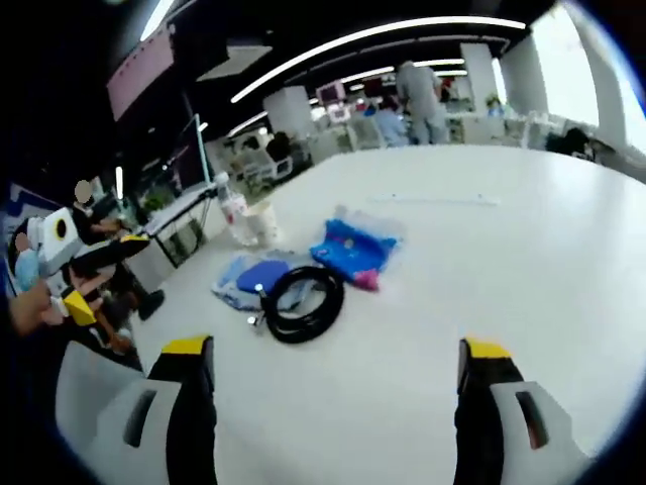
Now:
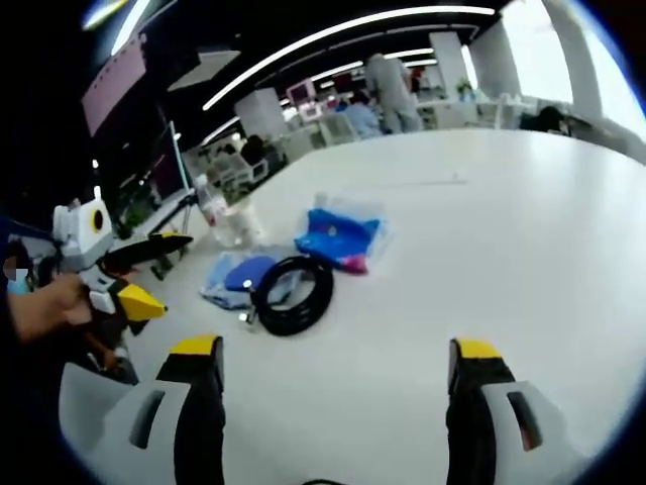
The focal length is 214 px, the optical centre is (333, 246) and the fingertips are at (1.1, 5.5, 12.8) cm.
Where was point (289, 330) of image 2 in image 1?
[296, 339]
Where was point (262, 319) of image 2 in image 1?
[270, 325]
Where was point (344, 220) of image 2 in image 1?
[362, 235]
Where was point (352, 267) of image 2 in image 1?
[364, 282]
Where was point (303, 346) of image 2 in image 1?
[310, 355]
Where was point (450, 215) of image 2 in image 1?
[468, 237]
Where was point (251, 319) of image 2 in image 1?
[259, 323]
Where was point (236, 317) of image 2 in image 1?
[245, 319]
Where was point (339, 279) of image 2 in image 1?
[350, 292]
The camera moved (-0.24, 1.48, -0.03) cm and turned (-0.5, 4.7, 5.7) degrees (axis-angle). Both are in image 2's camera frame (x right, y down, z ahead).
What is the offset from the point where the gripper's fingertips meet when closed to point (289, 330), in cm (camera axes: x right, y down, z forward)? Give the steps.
Match in image 1: (296, 339)
Lens distortion: too large to triangulate
Estimated depth ≈ 22.1 cm
Right of the camera ≈ -4.9 cm
Down from the camera ≈ 9.4 cm
From the fingertips = (right, down, depth) - fingertips = (-4.9, 9.4, 22.1) - (1.1, 5.5, 12.8) = (-6.0, 3.9, 9.3) cm
Between the fingers? no
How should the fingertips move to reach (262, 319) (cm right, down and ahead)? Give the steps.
Match in image 1: (270, 325)
Lens distortion: small
Corrected for the turn = (270, 325) rotated by (0.5, -4.7, -5.7) degrees = (259, 332)
Disparity in y = 332 - 319 = 13 px
Pixels from centre = 332 - 246 = 86 px
Depth = (focal length · move down - pixels from centre · move ahead) / disparity = (214 · 1.48 - 86 · (-0.03)) / 13 = (316.72 - (-2.58)) / 13 = 319.3 / 13 = 24.6 cm
Right of the camera ≈ -8.7 cm
Down from the camera ≈ 9.2 cm
From the fingertips = (right, down, depth) - fingertips = (-8.7, 9.2, 24.6) - (1.1, 5.5, 12.8) = (-9.8, 3.7, 11.8) cm
Between the fingers? no
